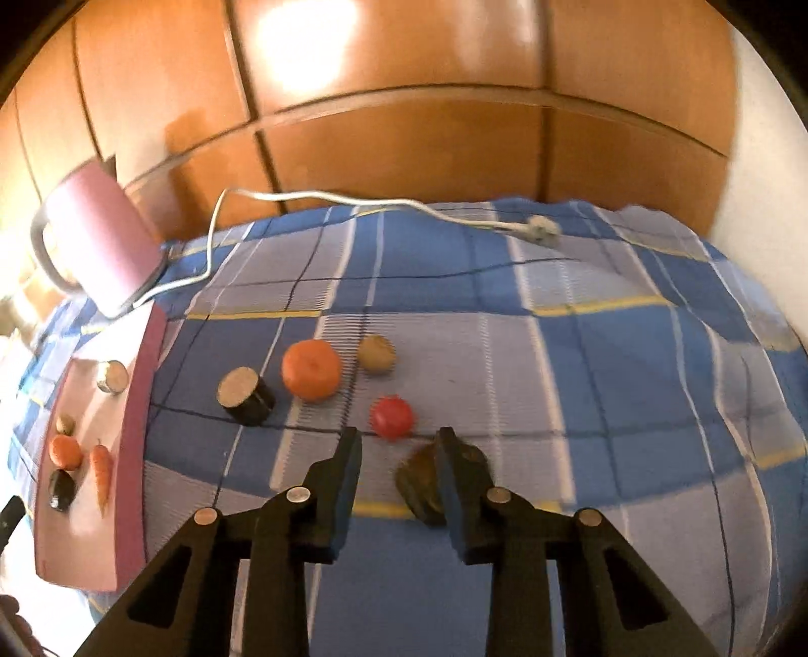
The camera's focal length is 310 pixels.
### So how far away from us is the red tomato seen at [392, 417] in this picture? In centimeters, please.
Approx. 17.0 centimeters

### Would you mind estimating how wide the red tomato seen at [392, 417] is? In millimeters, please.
Approx. 26 millimeters

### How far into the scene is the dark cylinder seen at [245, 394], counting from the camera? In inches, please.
Approx. 7.1 inches

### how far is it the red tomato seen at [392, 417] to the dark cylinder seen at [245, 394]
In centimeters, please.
Approx. 9.5 centimeters

